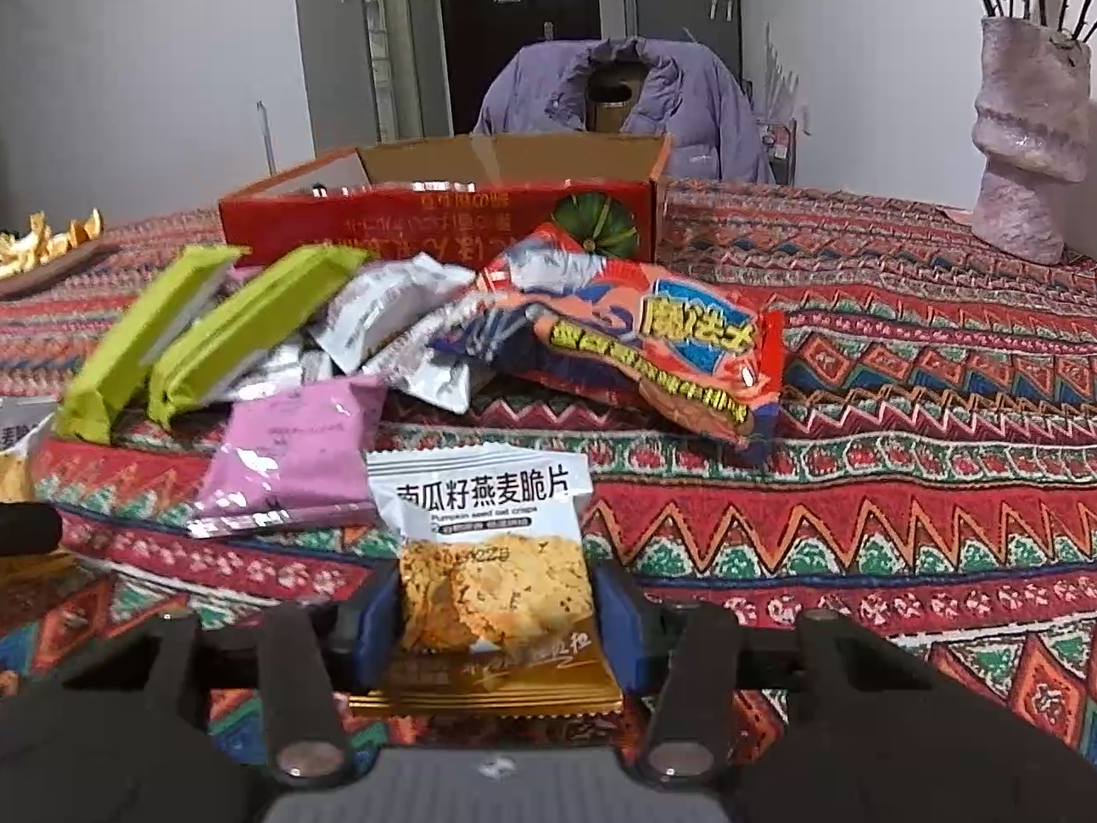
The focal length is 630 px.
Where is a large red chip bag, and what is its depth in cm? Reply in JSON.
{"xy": [612, 331], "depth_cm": 26.3}
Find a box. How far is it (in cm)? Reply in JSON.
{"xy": [456, 201], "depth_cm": 38.1}
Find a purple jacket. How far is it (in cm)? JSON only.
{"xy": [692, 101], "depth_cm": 108.2}
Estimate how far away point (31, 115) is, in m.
2.677
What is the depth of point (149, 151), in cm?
275.2
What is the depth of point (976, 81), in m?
0.641
